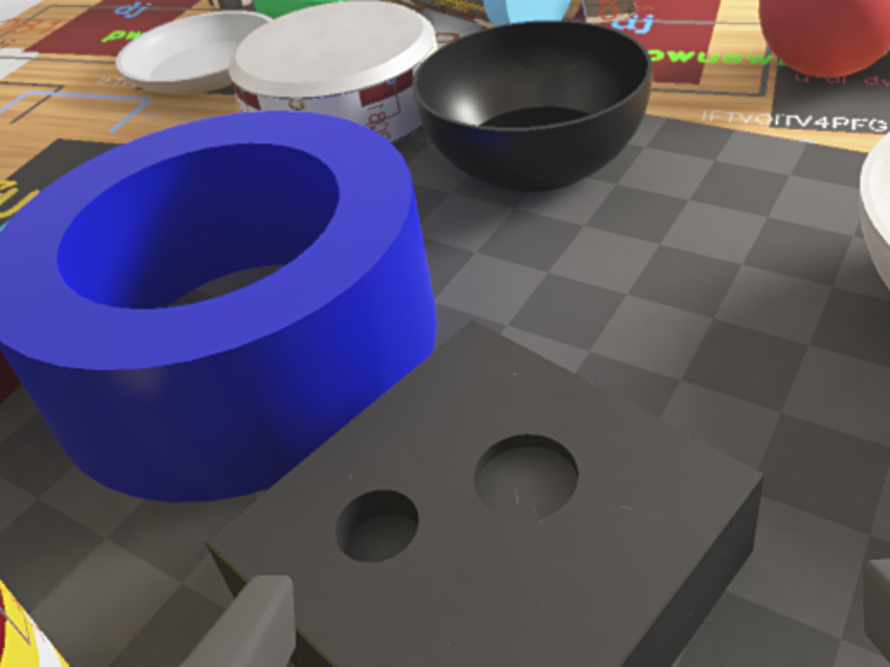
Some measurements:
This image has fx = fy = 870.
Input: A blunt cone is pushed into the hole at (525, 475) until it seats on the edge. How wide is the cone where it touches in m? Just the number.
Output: 0.022
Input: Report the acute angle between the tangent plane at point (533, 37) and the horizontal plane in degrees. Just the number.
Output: 85
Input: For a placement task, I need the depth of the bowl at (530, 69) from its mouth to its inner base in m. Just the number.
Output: 0.031
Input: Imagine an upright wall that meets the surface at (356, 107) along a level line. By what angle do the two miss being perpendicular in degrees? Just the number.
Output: 90
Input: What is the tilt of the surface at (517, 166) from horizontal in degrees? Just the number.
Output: 72
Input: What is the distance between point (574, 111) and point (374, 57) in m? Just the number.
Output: 0.081
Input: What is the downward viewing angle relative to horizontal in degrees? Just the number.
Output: 42
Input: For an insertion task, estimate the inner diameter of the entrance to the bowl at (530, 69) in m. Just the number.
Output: 0.082
